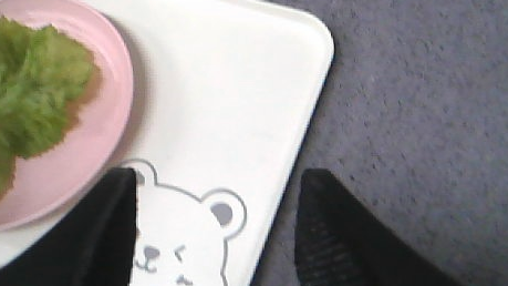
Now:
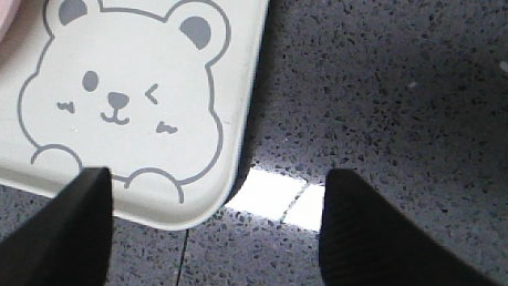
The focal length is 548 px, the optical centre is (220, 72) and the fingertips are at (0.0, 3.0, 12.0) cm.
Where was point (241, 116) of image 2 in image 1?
[245, 282]
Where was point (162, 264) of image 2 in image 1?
out of view
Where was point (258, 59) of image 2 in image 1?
[266, 241]
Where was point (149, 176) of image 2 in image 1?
out of view
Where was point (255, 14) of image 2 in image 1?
[267, 210]
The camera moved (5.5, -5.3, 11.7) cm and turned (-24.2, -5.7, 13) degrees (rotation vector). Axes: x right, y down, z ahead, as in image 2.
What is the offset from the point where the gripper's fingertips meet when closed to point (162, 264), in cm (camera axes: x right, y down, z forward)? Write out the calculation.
Match in image 1: out of view, so can't triangulate
Depth by eye: about 27.7 cm
Right of the camera = (x - centre x) * depth / focal length = (162 - 220) * 27.7 / 548 = -2.9 cm
Down from the camera = (y - centre y) * depth / focal length = (264 - 72) * 27.7 / 548 = 9.7 cm
From the fingertips = (right, down, depth) - fingertips = (-2.9, 9.7, 27.7) - (0.0, 3.0, 12.0) = (-2.9, 6.7, 15.7) cm
Between the fingers? no
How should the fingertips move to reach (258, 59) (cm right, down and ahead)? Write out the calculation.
Match in image 1: (266, 241)
Lens distortion: small
Without the rotation = (266, 241) rotated by (24.2, 5.7, -13) degrees = (330, -14)
Disparity in y = -14 - 59 = -73 px
Pixels from centre = -14 - 72 = -86 px
Depth = (focal length * move down - pixels from centre * move ahead) / disparity = (548 * (-5.3) - (-86) * 11.7) / (-73) = (-2904.4 - (-1006.2)) / (-73) = -1898.2 / (-73) = 26.0 cm
Right of the camera = (x - centre x) * depth / focal length = (258 - 220) * 26.0 / 548 = 1.8 cm
Down from the camera = (y - centre y) * depth / focal length = (59 - 72) * 26.0 / 548 = -0.6 cm
From the fingertips = (right, down, depth) - fingertips = (1.8, -0.6, 26.0) - (0.0, 3.0, 12.0) = (1.8, -3.6, 14.0) cm
Between the fingers? no
